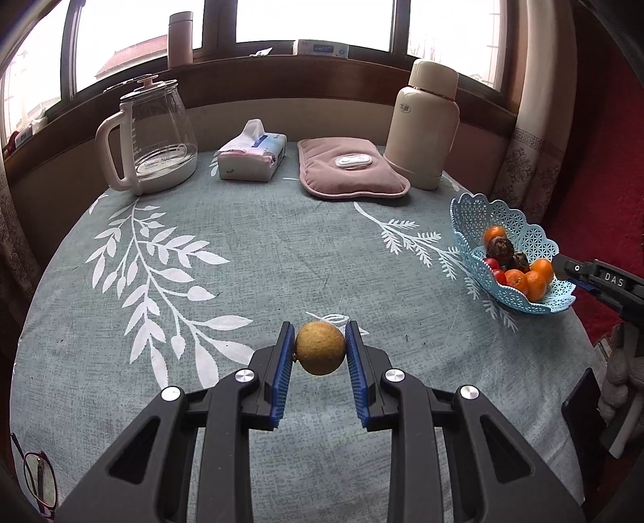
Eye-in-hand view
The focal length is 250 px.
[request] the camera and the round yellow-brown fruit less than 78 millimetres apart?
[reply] no
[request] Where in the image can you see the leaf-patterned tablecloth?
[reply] <201, 282>
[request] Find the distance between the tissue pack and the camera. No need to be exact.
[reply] approximately 354 millimetres
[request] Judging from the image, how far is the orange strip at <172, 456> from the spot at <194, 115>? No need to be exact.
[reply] not found
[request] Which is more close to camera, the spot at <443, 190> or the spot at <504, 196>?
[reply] the spot at <443, 190>
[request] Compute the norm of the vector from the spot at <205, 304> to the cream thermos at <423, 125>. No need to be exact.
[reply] approximately 421 millimetres
